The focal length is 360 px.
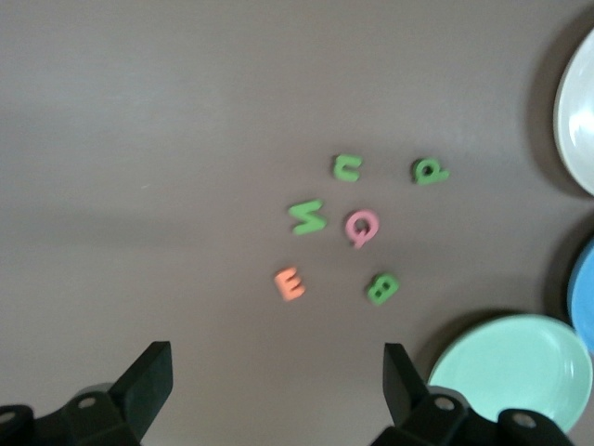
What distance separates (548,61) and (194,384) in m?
0.502

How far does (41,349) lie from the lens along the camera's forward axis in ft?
1.269

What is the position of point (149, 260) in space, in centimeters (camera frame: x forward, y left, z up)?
(37.0, 15.5, -3.5)

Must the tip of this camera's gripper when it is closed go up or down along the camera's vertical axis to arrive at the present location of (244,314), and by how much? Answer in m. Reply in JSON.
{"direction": "down", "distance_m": 0.033}

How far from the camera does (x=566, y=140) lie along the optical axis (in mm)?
351

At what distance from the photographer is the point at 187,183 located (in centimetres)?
35.2

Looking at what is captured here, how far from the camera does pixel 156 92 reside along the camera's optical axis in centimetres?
32.8

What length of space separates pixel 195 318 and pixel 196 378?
77 millimetres

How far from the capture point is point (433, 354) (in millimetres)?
423

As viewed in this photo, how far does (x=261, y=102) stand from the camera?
337 millimetres

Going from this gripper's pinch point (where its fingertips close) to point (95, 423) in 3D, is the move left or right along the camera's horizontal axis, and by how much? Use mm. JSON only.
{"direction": "left", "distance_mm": 44}

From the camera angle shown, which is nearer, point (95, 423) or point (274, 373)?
point (95, 423)

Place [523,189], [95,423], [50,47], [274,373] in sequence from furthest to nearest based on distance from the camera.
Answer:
[274,373] → [523,189] → [50,47] → [95,423]

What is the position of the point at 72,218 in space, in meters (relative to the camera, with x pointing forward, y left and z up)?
(0.353, 0.224, 0.008)

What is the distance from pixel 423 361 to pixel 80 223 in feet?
1.331

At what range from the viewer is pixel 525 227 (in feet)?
1.275

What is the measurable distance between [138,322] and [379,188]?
29.3 cm

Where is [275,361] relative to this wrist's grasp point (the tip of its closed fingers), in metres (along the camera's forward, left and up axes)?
(0.247, 0.018, -0.092)

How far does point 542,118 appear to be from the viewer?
359mm

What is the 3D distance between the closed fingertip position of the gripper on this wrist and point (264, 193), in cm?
21.9

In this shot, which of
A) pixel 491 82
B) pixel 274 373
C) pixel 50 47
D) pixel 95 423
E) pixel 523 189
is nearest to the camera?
pixel 95 423

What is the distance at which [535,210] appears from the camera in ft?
1.261

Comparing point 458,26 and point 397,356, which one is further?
point 458,26

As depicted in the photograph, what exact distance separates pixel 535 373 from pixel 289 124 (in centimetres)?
41.6

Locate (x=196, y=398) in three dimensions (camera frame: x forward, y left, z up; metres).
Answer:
(0.417, 0.121, -0.199)

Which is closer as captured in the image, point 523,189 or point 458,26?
point 458,26

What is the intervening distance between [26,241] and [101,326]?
114 millimetres
